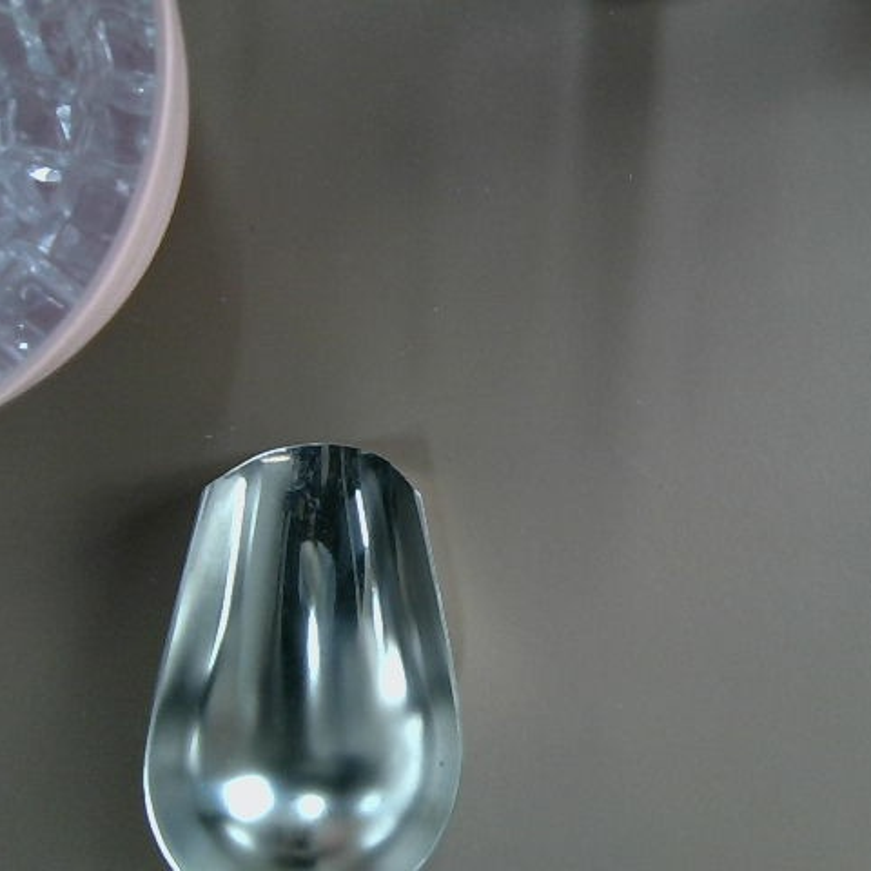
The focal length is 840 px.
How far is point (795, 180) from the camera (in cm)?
29.8
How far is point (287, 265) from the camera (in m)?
0.28
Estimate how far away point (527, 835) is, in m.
0.31
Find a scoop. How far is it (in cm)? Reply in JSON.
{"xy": [305, 735], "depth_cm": 26.8}
